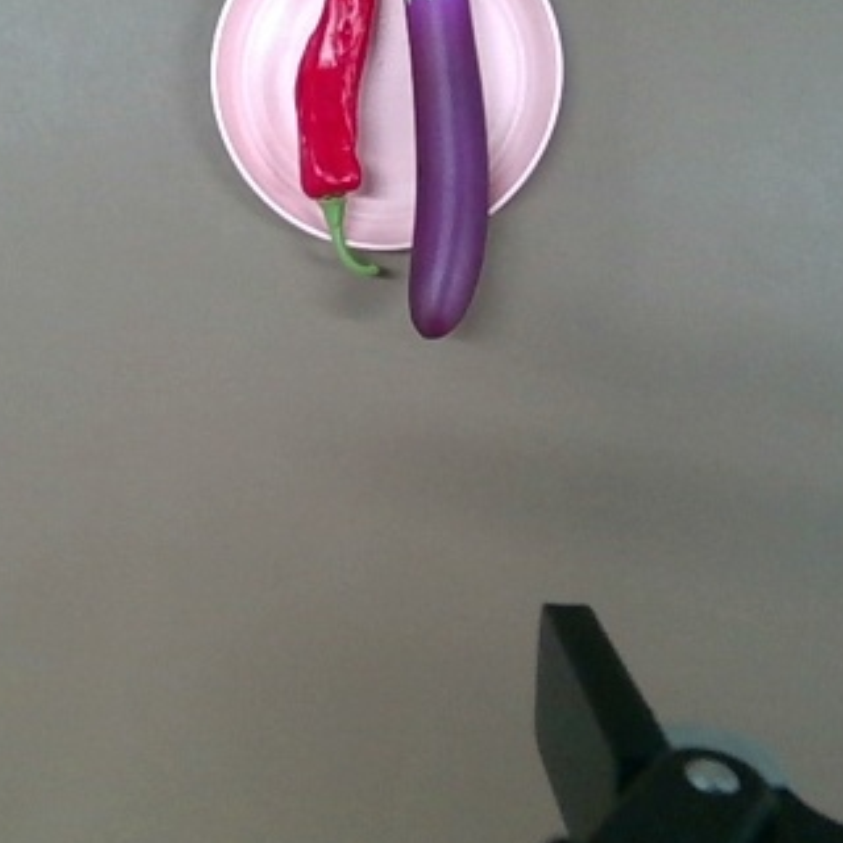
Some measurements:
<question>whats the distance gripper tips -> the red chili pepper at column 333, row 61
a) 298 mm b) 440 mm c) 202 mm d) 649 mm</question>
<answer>b</answer>
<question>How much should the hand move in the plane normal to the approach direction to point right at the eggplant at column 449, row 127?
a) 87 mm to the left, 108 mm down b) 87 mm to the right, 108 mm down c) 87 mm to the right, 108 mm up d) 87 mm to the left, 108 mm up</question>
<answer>c</answer>
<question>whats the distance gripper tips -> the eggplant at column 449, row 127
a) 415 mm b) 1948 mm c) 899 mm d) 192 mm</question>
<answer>a</answer>
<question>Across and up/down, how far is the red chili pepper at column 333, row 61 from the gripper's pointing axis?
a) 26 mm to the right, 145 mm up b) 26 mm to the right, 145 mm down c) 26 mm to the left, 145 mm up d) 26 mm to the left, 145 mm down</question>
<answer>a</answer>
